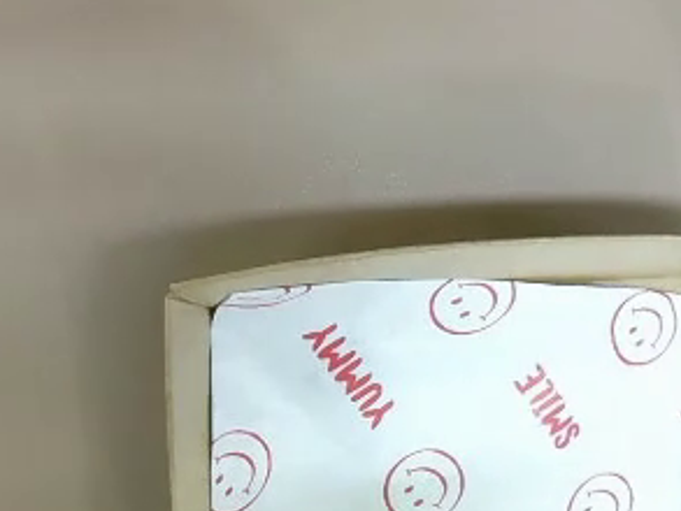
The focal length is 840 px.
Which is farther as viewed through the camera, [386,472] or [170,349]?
[386,472]

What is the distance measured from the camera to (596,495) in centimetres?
18.3

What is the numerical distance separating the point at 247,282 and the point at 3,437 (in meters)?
0.06

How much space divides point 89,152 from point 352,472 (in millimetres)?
84

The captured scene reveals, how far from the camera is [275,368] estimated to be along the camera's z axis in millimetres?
165

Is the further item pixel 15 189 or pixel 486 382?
pixel 486 382

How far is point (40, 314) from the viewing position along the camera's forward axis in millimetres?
157

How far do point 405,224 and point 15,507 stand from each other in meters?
0.10

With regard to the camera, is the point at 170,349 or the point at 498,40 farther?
the point at 498,40

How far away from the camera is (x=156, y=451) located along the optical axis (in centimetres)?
16.4

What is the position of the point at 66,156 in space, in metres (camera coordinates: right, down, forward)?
(-0.052, -0.020, 0.155)

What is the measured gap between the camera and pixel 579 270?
169 mm

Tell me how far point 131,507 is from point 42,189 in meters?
0.07

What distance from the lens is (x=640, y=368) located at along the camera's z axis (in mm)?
182

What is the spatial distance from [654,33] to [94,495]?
0.16 meters

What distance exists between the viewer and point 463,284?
0.17 meters

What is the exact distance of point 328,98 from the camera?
164mm

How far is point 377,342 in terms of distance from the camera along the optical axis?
16.8 cm

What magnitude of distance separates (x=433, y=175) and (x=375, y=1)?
3.7 cm

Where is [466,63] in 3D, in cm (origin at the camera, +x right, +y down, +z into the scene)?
(2.6, -3.9, 16.8)

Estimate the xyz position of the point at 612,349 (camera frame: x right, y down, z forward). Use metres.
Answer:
(0.060, 0.019, 0.179)
